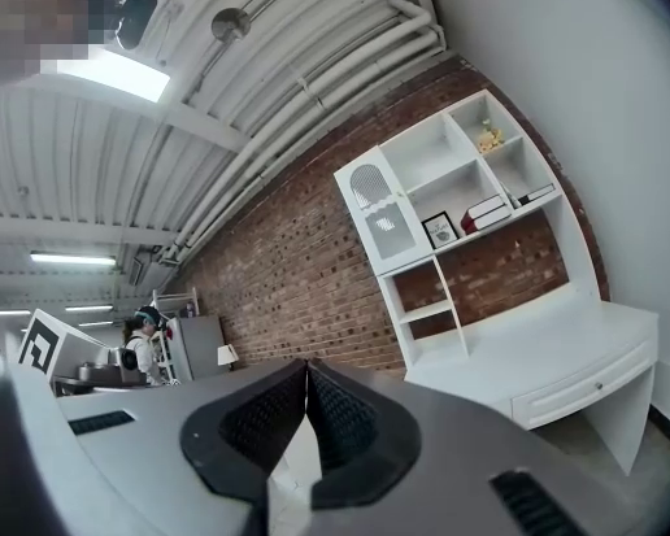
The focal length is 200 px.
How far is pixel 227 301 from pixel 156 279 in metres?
2.401

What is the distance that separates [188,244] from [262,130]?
189.0 cm

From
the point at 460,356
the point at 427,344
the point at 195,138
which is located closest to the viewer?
the point at 460,356

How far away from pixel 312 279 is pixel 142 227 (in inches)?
105.55

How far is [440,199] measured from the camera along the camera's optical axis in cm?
104.7

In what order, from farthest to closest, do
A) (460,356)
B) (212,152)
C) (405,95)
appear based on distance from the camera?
(212,152)
(405,95)
(460,356)

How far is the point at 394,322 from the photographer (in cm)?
94.6

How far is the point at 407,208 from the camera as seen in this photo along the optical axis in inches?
35.76

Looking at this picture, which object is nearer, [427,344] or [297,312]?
[427,344]

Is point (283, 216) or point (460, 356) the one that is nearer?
point (460, 356)

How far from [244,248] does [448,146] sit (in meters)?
2.007

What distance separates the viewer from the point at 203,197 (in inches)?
82.65

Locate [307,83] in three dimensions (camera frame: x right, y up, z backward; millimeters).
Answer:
(-155, 1240, -1018)

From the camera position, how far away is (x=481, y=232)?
769 mm

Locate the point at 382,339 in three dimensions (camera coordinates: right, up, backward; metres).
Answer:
(0.323, -0.478, -1.277)

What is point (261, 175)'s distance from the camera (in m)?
1.665

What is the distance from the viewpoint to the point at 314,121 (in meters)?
1.344

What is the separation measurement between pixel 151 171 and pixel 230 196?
0.936 m

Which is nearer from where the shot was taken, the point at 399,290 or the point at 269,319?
the point at 399,290

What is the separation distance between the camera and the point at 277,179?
5.815ft

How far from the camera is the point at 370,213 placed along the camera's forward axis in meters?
0.997

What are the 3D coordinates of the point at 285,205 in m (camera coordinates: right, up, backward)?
(-0.453, 0.576, -1.714)

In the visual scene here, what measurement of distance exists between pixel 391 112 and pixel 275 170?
1.146 metres
